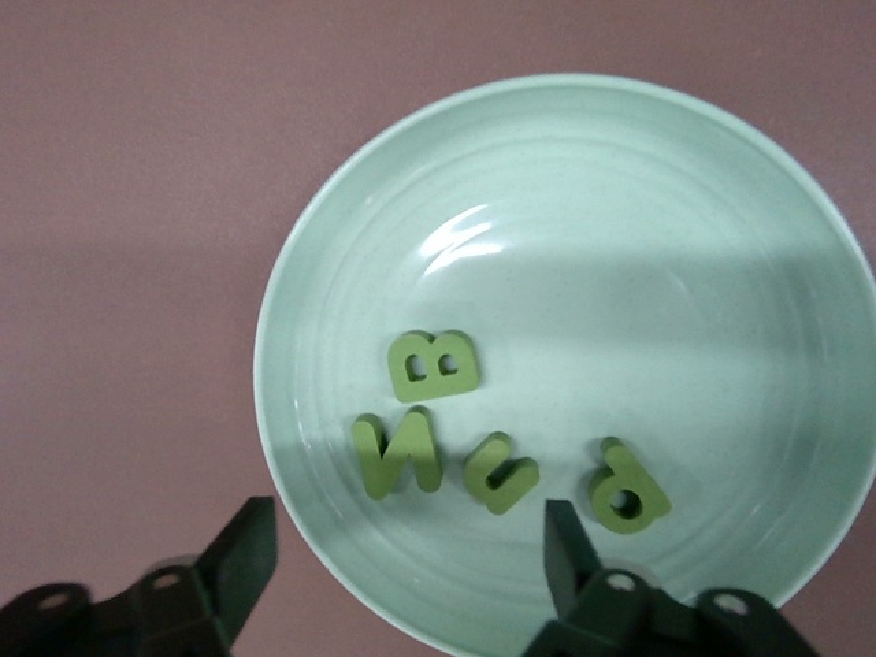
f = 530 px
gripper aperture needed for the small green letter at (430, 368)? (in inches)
1.2in

